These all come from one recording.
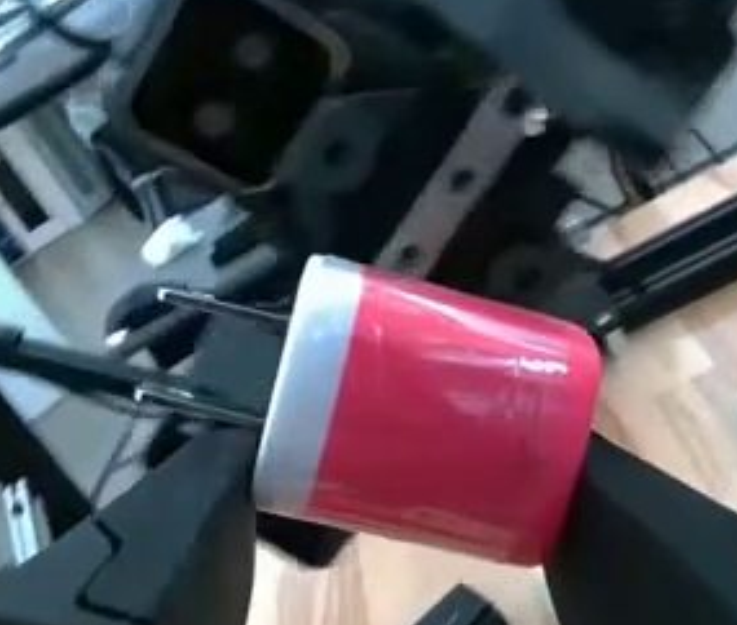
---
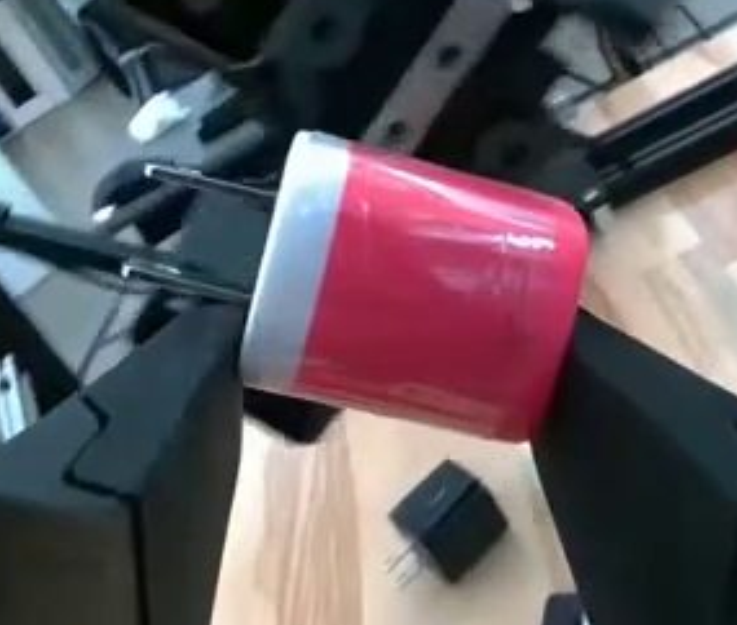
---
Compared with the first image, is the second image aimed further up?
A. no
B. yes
A
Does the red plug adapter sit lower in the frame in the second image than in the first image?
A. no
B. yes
A
